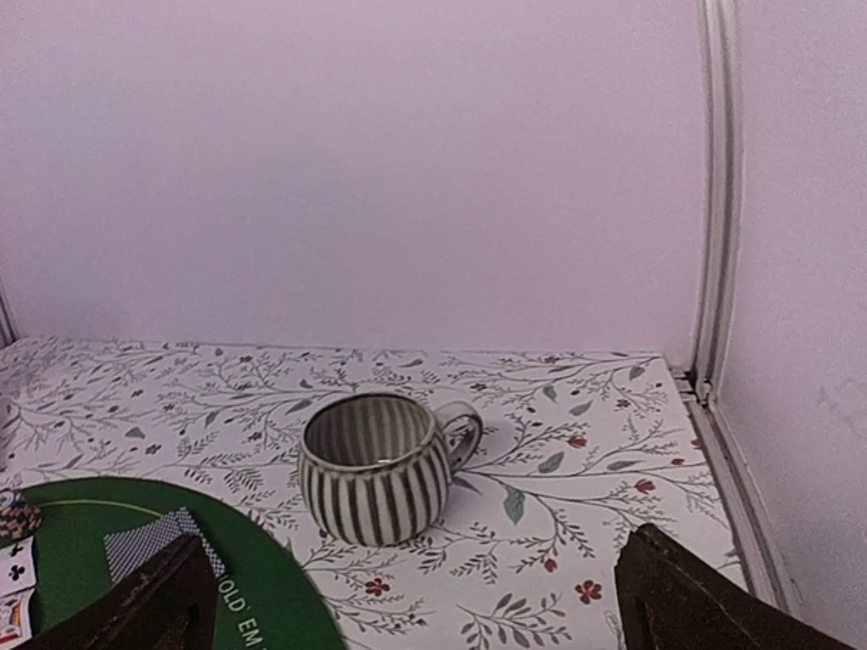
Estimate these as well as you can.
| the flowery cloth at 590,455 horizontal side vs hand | right |
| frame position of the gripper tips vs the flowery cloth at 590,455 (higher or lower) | lower |
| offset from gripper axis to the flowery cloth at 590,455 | right by 142mm / down by 168mm |
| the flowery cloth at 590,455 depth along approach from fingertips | 214mm |
